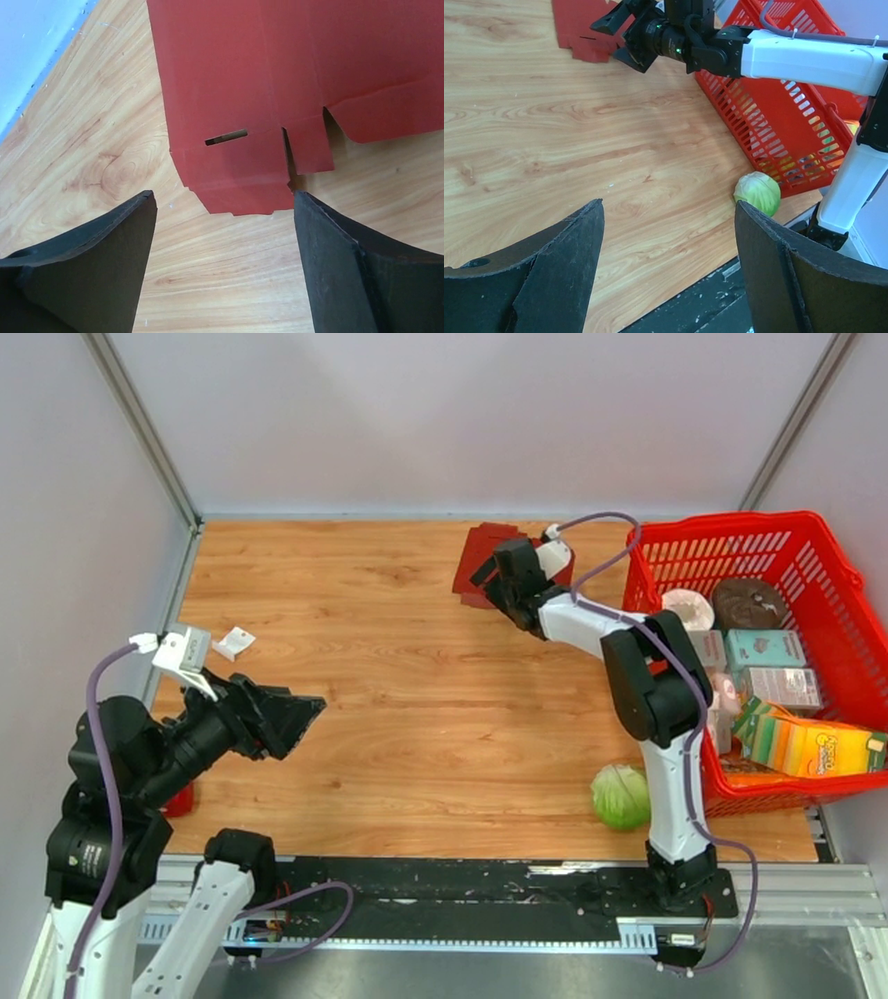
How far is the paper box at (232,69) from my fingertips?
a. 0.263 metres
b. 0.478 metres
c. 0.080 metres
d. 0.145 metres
c

